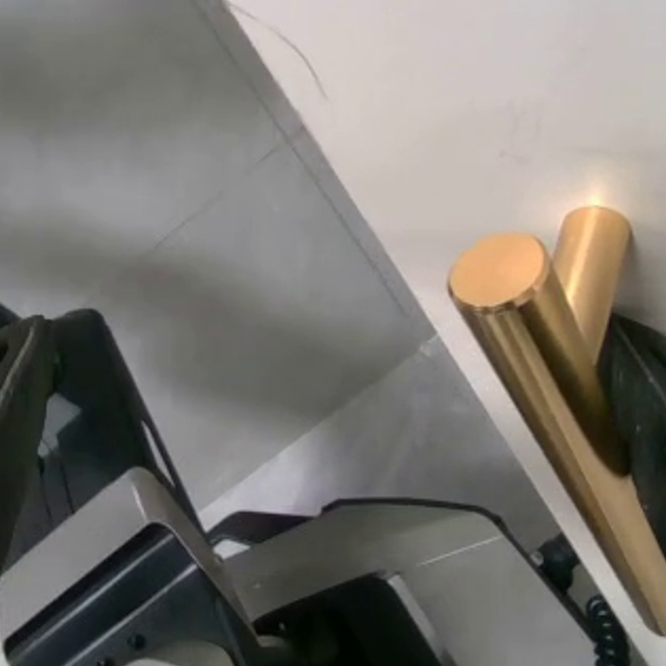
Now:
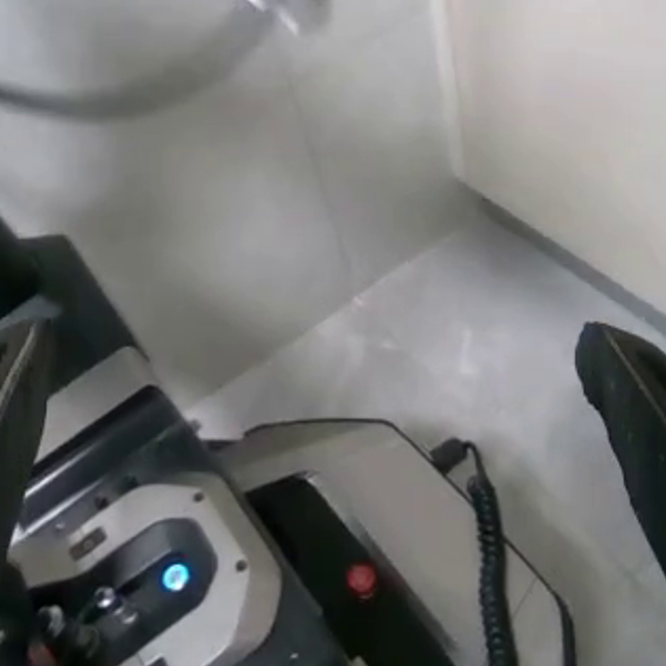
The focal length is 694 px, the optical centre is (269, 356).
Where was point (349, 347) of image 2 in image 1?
[412, 410]
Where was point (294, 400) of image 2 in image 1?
[352, 469]
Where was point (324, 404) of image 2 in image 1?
[384, 483]
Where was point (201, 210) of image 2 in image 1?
[220, 278]
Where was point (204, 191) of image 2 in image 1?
[219, 259]
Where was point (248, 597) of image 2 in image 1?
out of view
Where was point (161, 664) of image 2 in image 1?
out of view
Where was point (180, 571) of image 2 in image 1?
out of view
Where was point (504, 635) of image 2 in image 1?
out of view
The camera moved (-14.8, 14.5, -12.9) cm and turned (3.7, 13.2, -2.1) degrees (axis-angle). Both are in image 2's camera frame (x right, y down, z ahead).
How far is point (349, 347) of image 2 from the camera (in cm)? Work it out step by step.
In image 1: (412, 410)
Lens distortion: small
Without the rotation = (412, 410) rotated by (-3.7, -13.2, 2.1) degrees = (248, 456)
Shift in y = 456 − 347 = 109 px
Pixels from centre = 456 − 356 = 100 px
Depth = (focal length × move down − pixels from centre × move ahead) ÷ shift = (694 × 14.5 − 100 × (-12.9)) ÷ 109 = (10063 − (-1290)) ÷ 109 = 11353 ÷ 109 = 104.2 cm
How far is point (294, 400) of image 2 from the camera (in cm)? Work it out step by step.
In image 1: (352, 469)
Lens distortion: small
Without the rotation = (352, 469) rotated by (-3.7, -13.2, 2.1) degrees = (186, 516)
Shift in y = 516 − 400 = 116 px
Pixels from centre = 516 − 356 = 160 px
Depth = (focal length × move down − pixels from centre × move ahead) ÷ shift = (694 × 14.5 − 160 × (-12.9)) ÷ 116 = (10063 − (-2064)) ÷ 116 = 12127 ÷ 116 = 104.5 cm
